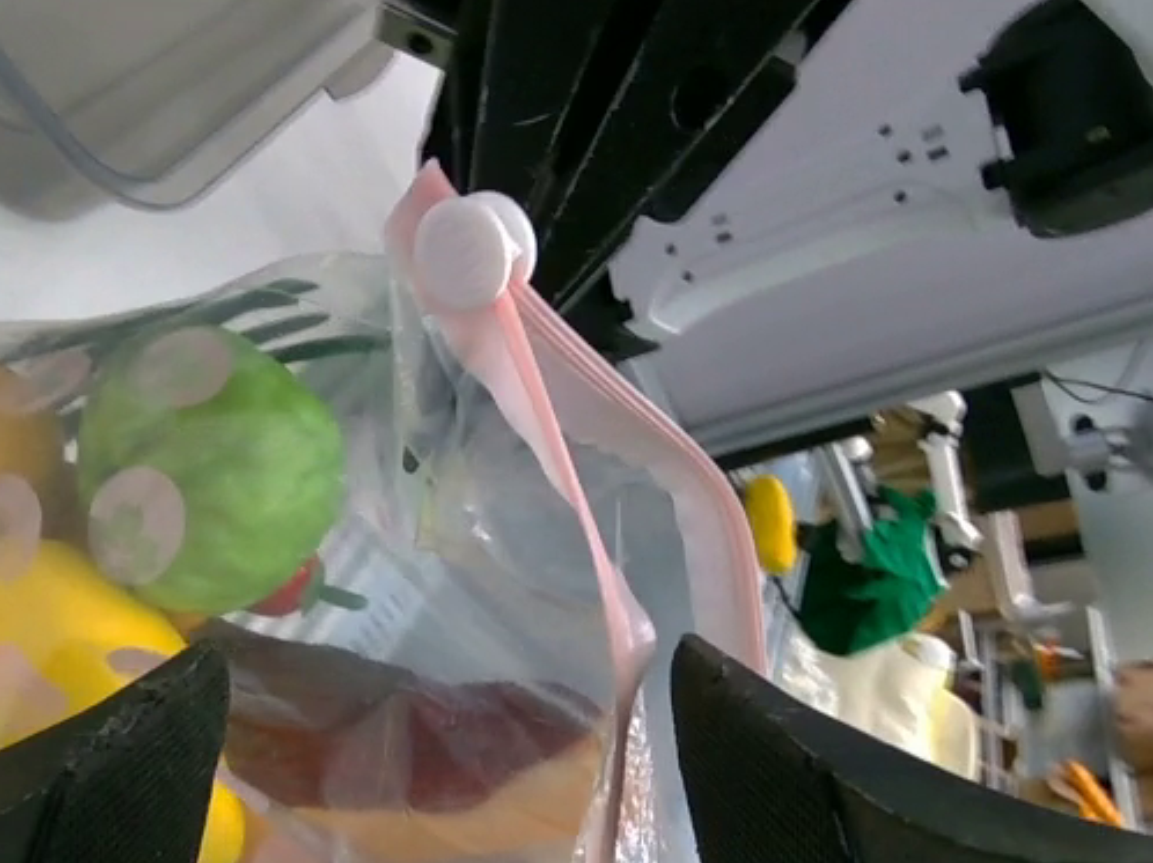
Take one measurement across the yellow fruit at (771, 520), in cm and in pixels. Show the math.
Actual span ~ 11.0 cm
Opposite edges: (762, 478), (784, 573)
Apparent span = sqrt((784 - 762)**2 + (573 - 478)**2) = 98 px
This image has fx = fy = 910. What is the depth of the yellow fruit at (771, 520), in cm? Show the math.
Distance = focal length * actual span / apparent span = 910 * 11.0 / 98 = 102.1 cm
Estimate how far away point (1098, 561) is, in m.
1.010
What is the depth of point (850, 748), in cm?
9.8
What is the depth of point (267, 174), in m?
0.527
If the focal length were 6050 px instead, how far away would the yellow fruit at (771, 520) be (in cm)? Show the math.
Distance = focal length * actual span / apparent span = 6050 * 11.0 / 98 = 679.1 cm
